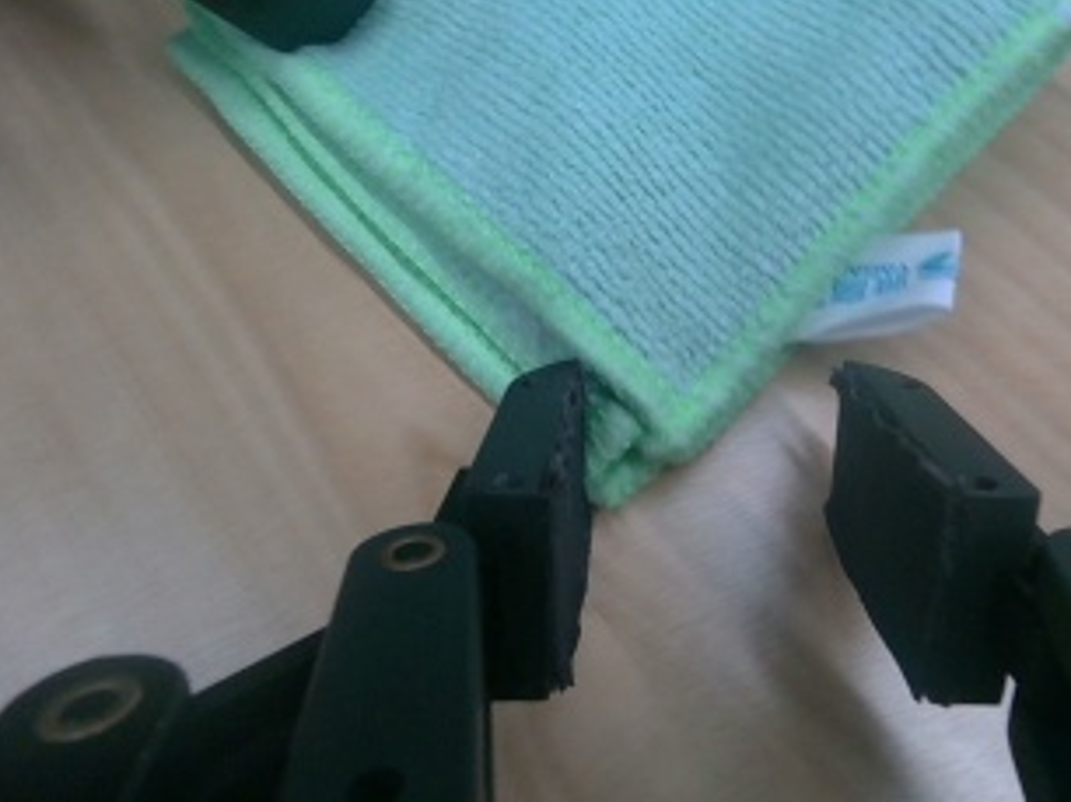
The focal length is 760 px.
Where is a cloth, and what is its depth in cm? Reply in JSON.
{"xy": [677, 155], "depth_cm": 12.0}
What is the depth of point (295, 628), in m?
0.10
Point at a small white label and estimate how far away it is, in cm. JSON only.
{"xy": [894, 285], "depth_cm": 11.4}
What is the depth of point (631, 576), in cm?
10.7
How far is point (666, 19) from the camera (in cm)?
12.8
